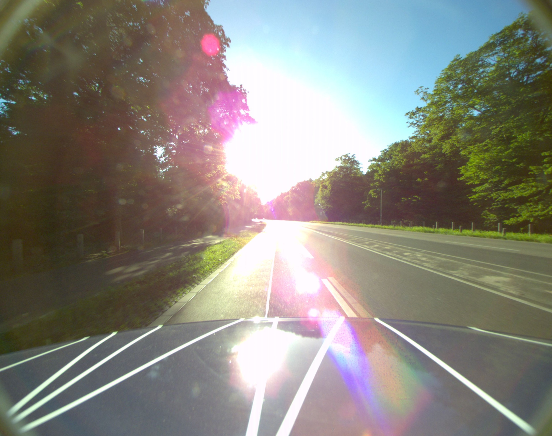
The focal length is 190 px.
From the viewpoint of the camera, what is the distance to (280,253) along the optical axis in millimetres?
9057

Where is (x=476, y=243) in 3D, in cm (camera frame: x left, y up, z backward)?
(-1028, -118, -997)

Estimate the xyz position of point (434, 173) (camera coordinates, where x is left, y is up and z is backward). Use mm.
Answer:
(-19348, 5682, -23765)

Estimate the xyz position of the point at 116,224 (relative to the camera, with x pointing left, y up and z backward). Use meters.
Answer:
(9.26, -0.25, -11.16)

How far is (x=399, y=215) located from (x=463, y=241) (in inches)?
781

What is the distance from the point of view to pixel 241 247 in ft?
36.3

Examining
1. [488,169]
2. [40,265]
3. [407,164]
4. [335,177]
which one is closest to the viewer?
[40,265]

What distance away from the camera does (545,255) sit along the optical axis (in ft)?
23.0

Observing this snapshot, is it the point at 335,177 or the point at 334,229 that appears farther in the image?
the point at 335,177

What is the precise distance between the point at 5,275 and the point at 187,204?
20.5 meters

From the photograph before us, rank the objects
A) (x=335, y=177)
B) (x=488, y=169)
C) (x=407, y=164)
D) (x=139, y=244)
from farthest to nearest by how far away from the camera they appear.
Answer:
(x=335, y=177) > (x=407, y=164) > (x=488, y=169) > (x=139, y=244)

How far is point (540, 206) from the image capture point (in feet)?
41.3

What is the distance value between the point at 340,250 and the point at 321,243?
98.6 inches

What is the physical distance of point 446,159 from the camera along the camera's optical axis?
25635mm

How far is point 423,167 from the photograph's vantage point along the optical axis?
29.3 metres

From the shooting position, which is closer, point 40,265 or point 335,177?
point 40,265

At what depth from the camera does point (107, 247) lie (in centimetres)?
934

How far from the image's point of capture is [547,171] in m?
11.4

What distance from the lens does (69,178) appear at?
7484 mm

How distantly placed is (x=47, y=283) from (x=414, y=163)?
130 feet

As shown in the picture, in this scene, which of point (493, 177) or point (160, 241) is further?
point (493, 177)

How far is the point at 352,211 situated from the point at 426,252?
124ft

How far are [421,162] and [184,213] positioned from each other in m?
31.7
